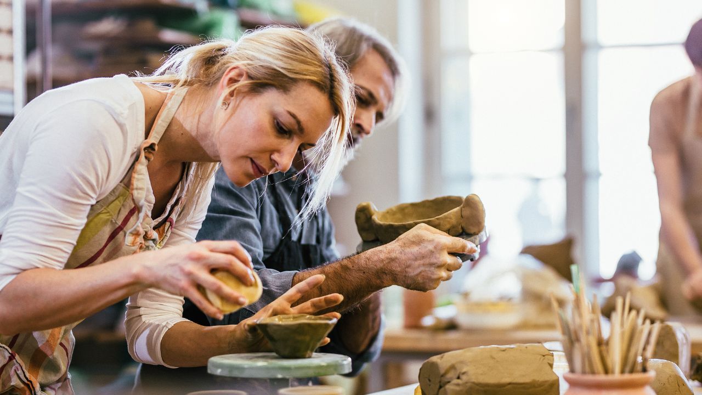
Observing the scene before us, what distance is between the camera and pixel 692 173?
326 cm

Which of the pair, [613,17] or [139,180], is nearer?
[139,180]

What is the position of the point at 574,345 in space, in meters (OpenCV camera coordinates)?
(0.34, 0.23, 1.15)

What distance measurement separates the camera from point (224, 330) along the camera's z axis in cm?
153

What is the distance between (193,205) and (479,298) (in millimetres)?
2142

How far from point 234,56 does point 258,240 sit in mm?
566

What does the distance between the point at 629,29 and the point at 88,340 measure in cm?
346

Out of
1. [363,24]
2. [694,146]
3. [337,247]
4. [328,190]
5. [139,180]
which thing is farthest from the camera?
[337,247]

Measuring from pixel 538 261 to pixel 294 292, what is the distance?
2700 millimetres

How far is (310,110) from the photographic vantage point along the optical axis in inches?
58.3

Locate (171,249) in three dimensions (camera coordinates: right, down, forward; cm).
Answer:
(-28, 8, 116)

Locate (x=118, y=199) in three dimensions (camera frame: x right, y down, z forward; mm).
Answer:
(-427, 4, 1374)

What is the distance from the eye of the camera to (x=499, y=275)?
12.3 feet

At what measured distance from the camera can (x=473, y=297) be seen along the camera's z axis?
140 inches

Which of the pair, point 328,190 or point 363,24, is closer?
point 328,190

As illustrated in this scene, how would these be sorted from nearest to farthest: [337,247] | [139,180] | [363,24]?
[139,180]
[363,24]
[337,247]

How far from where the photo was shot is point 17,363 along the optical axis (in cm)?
140

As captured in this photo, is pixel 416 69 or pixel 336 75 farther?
pixel 416 69

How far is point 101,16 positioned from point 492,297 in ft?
7.46

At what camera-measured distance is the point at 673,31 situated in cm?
437

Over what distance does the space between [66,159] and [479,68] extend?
3.81 metres

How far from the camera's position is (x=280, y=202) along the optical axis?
2.13 m

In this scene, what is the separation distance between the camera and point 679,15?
14.3 ft
